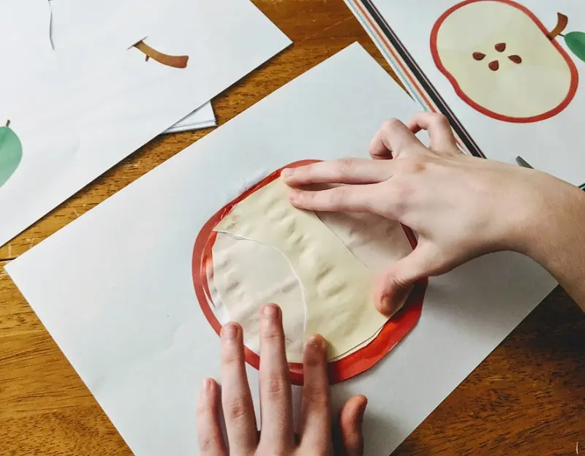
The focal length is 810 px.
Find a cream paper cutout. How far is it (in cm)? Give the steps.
Position in the image: (312, 266)
Edge pixels: (252, 194), (371, 336)
Apparent size = √((371 − 252)² + (336 − 194)²) = 185 px
Real size ≈ 12.6 cm
Distance = focal length × real size ÷ apparent size = 810 × 12.6 ÷ 185 = 55.2 cm
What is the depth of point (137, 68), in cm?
59.4
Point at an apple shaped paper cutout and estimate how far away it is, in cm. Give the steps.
Position in the image: (295, 370)
Edge pixels: (196, 245), (395, 344)
Apparent size = √((395 − 196)² + (344 − 245)²) = 222 px
Real size ≈ 14.9 cm
Distance = focal length × real size ÷ apparent size = 810 × 14.9 ÷ 222 = 54.4 cm
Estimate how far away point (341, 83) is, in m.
0.608
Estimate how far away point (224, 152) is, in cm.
57.9
